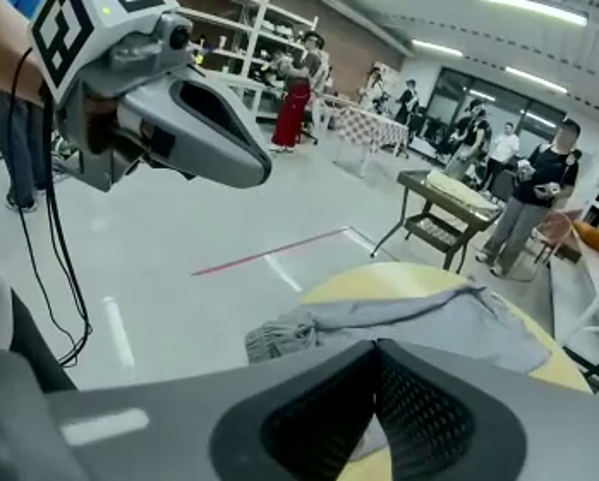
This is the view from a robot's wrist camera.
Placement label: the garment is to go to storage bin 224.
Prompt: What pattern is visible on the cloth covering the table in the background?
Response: A red and white checked pattern

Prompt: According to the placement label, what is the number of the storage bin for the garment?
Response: Bin 224

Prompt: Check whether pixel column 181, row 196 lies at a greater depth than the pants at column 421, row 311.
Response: Yes

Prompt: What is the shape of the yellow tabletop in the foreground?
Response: The yellow tabletop has a rounded shape.

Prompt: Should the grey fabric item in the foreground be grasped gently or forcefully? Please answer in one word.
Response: Gently

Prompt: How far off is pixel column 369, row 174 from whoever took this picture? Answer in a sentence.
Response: The camera is 11.1 ft from pixel column 369, row 174.

